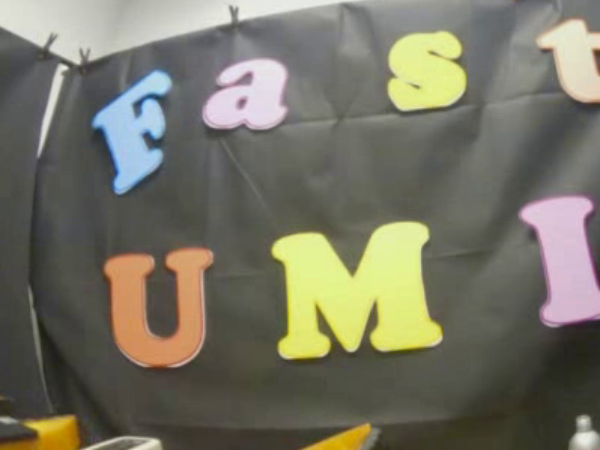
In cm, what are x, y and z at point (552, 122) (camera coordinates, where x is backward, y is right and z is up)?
(-94.8, 54.2, 26.8)

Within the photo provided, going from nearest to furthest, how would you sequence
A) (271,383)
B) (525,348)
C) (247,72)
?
(525,348), (271,383), (247,72)

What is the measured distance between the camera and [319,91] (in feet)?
3.835

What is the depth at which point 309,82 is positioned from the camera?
3.889 feet

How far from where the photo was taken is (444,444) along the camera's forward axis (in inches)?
34.24

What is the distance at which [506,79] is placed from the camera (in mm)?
1025

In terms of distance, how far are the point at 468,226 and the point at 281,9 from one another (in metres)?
0.903

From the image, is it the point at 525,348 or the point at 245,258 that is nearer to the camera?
the point at 525,348

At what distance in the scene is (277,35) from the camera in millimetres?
1259

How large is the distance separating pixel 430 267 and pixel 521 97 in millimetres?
490

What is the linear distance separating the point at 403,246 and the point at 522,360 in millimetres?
367

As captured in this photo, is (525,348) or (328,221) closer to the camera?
(525,348)

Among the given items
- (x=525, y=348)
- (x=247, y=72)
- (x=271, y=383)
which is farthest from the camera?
(x=247, y=72)

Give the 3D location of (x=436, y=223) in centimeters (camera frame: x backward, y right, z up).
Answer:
(-99.8, 28.8, 0.4)

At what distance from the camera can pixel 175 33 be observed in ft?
4.585

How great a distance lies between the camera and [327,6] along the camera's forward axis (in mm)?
1235

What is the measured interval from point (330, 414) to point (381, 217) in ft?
1.616

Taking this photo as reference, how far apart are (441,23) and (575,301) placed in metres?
0.846

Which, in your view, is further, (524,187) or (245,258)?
(245,258)

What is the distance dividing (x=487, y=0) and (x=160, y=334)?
4.138 ft

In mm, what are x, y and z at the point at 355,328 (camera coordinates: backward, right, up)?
(-1000, 110, -245)

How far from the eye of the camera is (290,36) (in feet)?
4.077

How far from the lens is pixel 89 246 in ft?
4.086
